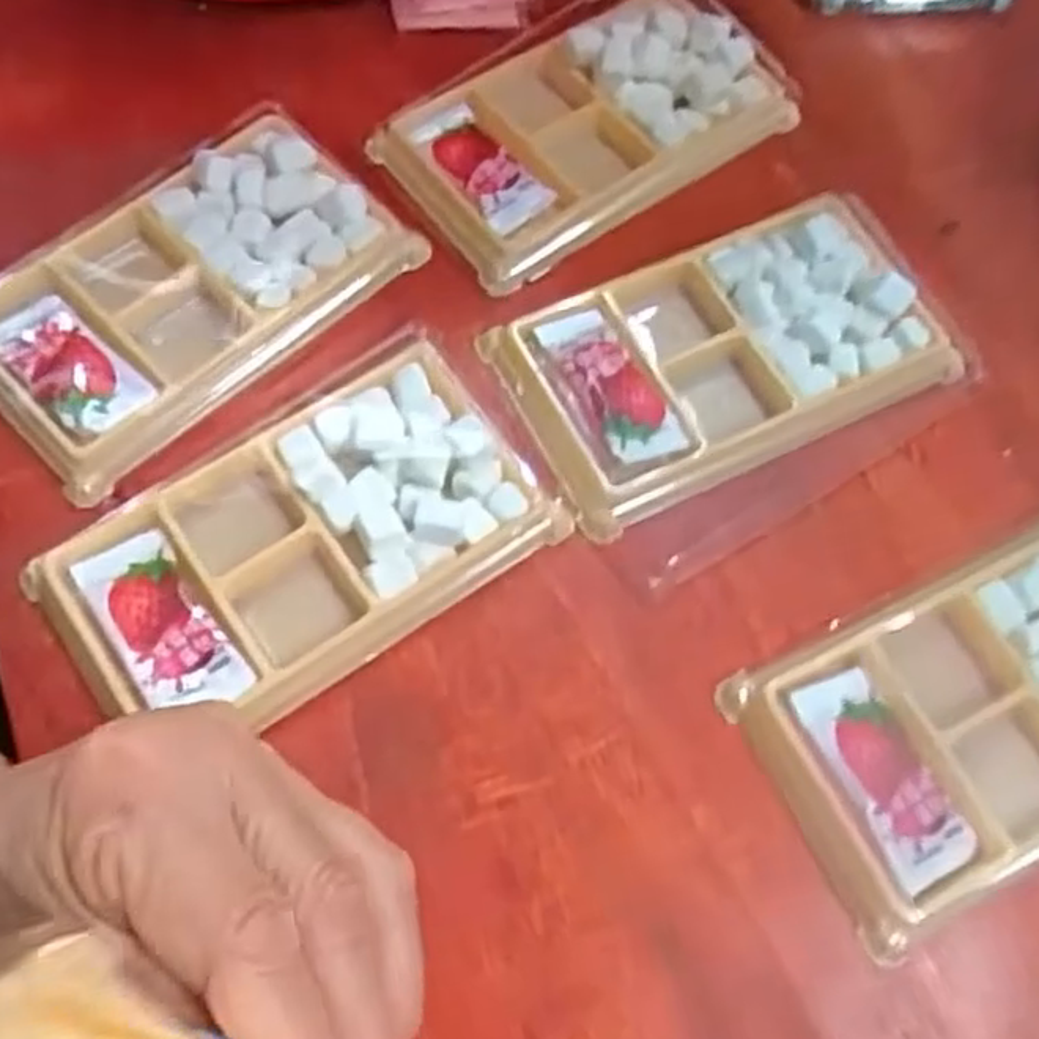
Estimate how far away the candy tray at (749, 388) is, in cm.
32.2
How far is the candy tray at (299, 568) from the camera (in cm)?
29.3
